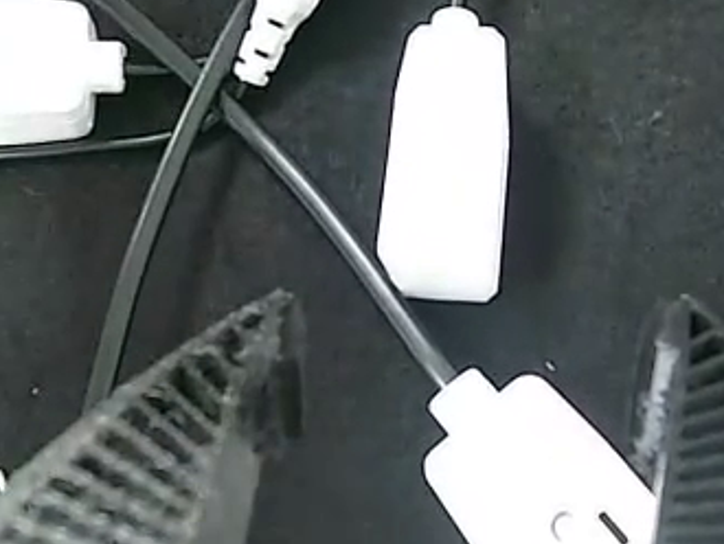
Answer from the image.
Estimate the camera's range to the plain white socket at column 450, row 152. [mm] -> 181
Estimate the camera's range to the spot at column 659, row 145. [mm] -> 198
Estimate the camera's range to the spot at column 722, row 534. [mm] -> 93
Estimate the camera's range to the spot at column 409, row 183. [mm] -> 184
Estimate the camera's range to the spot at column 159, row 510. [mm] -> 95
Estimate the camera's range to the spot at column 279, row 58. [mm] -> 219
